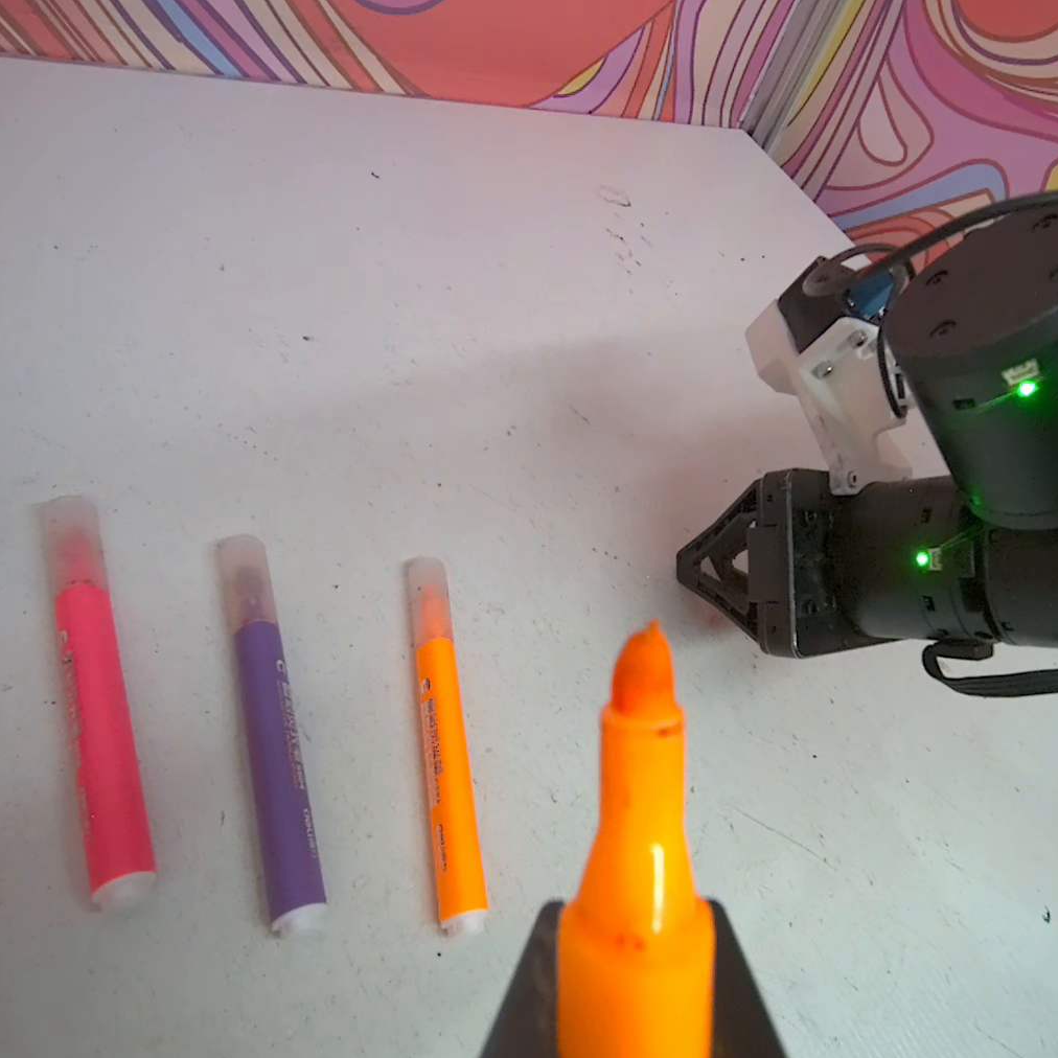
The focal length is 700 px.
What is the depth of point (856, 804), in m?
0.32
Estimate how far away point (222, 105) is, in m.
0.43
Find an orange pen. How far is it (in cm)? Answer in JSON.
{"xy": [634, 948], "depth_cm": 6.4}
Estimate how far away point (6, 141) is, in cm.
34.6
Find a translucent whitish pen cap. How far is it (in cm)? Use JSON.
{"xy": [244, 556], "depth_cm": 26.9}
